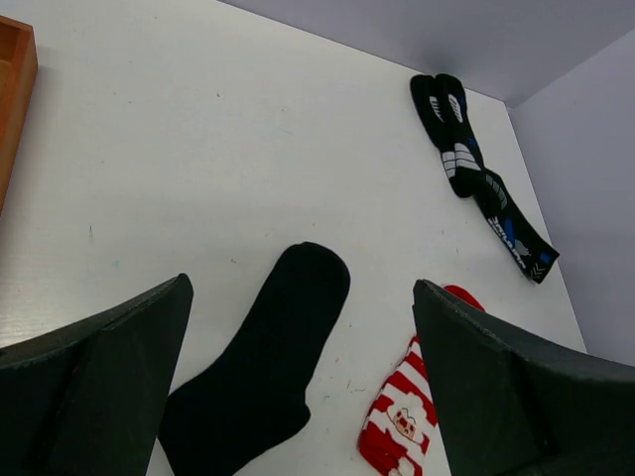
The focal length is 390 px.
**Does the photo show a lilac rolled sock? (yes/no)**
no

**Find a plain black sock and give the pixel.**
(260, 369)

